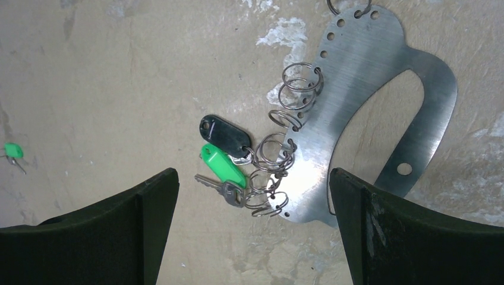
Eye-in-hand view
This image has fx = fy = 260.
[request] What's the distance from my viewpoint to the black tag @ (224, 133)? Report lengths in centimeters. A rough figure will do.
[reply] 20 cm
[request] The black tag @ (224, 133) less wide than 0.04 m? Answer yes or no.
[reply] yes
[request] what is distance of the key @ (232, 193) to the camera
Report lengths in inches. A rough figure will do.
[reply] 8 in
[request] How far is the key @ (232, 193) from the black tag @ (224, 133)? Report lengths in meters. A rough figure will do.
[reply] 0.05 m
